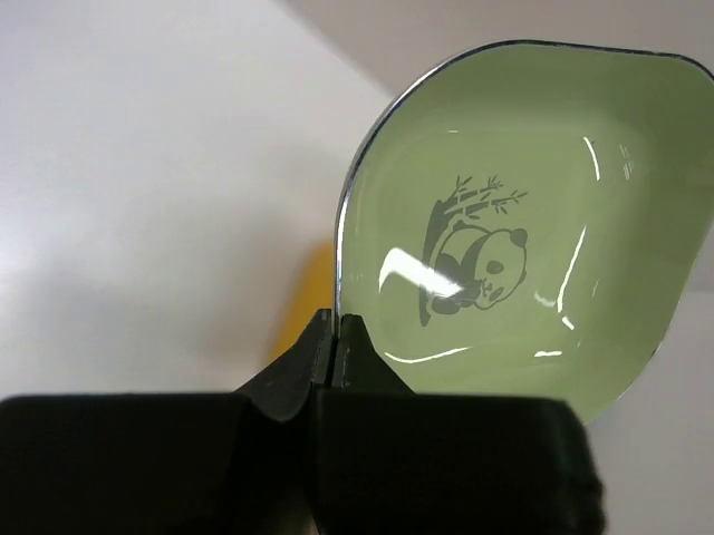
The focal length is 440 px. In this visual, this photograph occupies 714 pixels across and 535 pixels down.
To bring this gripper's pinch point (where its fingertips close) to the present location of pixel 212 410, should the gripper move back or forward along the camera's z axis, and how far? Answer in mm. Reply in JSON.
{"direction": "back", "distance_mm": 116}

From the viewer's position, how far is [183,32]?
0.42 m

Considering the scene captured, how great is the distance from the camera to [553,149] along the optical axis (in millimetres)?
190

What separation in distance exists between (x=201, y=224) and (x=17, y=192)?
14.6cm

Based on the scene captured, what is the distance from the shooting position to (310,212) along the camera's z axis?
1.648 feet

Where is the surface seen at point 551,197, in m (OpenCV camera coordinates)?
(0.088, -0.033, 0.197)

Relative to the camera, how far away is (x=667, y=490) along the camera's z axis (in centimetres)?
70.4

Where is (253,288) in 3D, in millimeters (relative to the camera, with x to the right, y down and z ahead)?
(-108, 17, 458)

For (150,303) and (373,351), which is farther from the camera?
(150,303)

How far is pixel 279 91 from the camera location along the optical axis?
484 mm

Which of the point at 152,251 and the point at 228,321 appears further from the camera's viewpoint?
the point at 228,321

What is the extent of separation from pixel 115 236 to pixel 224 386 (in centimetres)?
17.3

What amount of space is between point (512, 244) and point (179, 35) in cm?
39.8

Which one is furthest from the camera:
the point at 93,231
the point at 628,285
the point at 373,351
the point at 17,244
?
the point at 93,231

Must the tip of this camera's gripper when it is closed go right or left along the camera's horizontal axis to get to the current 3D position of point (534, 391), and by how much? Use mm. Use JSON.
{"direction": "right", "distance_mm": 92}

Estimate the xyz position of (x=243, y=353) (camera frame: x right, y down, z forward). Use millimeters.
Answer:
(-116, 84, 448)

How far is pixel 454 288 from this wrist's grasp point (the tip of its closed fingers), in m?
0.07

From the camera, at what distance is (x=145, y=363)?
39.3cm

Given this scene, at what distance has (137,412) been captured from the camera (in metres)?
0.03

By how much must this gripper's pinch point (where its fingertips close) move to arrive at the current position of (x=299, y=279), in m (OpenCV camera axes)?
(-0.058, -0.008, 0.340)

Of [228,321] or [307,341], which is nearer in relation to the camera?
[307,341]

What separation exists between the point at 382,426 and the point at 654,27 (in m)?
0.49

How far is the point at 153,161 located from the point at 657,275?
0.40 metres

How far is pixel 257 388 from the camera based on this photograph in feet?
0.27

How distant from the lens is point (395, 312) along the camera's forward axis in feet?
0.62

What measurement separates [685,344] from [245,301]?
0.77 meters

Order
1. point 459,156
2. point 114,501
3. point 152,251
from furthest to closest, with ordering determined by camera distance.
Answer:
1. point 152,251
2. point 459,156
3. point 114,501
